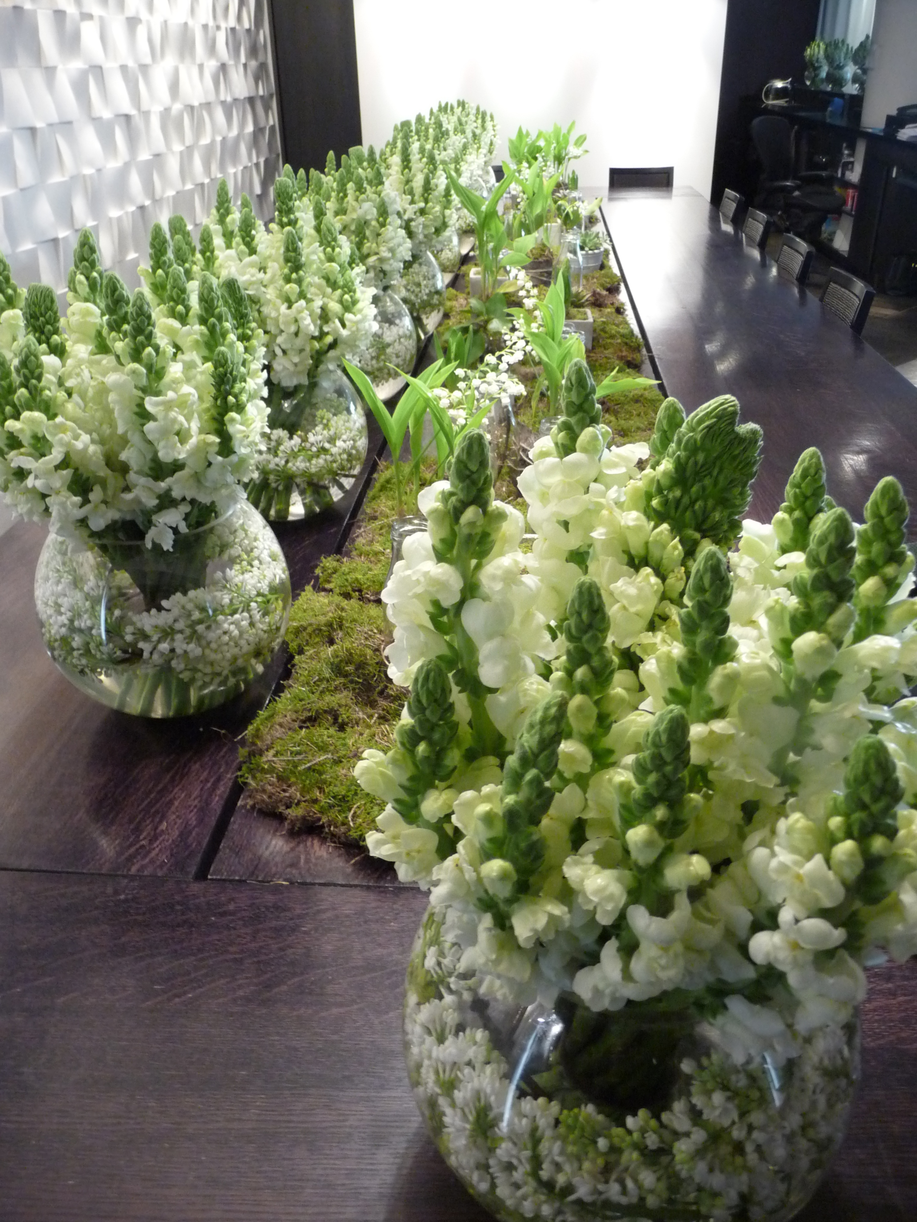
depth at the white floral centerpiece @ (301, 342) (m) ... 1.69
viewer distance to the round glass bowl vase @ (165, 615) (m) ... 1.36
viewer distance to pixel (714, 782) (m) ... 0.88
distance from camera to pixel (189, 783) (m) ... 1.37
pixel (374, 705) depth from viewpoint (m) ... 1.46
